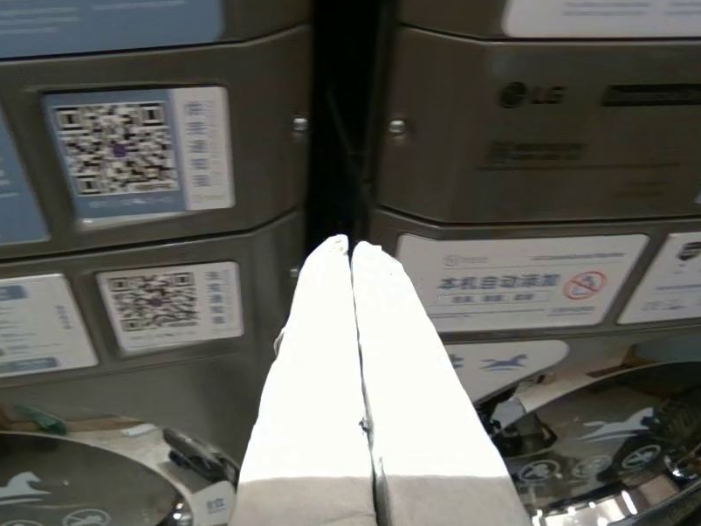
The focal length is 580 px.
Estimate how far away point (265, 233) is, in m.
0.422
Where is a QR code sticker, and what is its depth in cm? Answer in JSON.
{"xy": [116, 135], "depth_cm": 33.6}
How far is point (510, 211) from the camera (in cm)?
41.3
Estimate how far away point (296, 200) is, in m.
0.422
